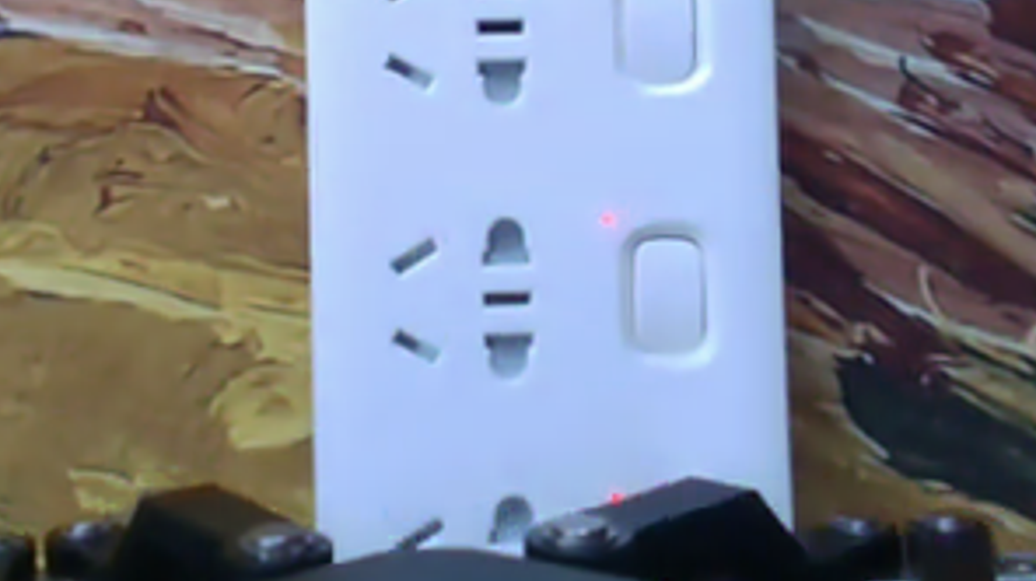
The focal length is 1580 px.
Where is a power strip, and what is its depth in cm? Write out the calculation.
Position in the image: (551, 302)
Edge pixels: (311, 178), (776, 165)
Apparent size = √((776 − 311)² + (178 − 165)²) = 465 px
Real size ≈ 7.2 cm
Depth = focal length × real size ÷ apparent size = 1580 × 7.2 ÷ 465 = 24.5 cm
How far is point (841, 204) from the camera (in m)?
0.274
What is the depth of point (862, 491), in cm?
27.2
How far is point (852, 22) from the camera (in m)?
0.275
